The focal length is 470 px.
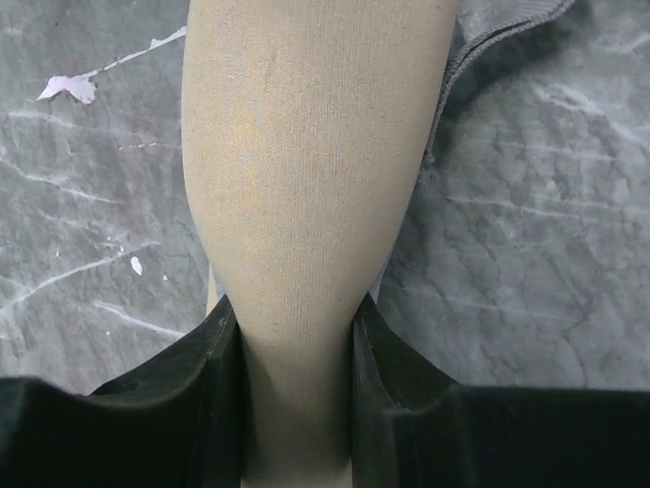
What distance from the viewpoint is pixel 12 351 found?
9.32 inches

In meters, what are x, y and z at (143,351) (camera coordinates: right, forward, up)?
(-0.082, 0.208, -0.048)

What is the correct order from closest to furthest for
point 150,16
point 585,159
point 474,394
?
point 474,394 < point 585,159 < point 150,16

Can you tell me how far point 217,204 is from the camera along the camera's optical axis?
109 millimetres

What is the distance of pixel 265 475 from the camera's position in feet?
0.36

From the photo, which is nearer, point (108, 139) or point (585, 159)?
point (585, 159)

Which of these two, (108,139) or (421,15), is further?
(108,139)

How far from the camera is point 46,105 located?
0.21 meters

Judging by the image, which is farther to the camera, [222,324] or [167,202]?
[167,202]

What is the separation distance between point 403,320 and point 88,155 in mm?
153

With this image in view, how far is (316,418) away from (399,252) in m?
0.07

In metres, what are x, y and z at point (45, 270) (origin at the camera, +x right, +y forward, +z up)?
(-0.135, 0.221, -0.013)

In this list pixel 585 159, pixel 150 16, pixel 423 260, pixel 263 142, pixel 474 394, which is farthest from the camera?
pixel 150 16

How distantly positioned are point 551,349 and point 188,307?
0.14 m

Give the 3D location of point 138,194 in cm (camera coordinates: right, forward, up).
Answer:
(-8.0, 19.7, 2.1)

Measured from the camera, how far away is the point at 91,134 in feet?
0.66

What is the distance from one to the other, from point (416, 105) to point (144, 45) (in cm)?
13.1

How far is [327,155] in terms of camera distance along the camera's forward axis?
104 mm

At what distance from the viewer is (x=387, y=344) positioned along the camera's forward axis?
9.7 cm

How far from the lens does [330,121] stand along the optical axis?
10.3 cm

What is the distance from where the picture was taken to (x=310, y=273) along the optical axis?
10.6cm

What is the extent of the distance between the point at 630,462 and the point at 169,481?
5.3 centimetres

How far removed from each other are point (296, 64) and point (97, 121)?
0.13 m
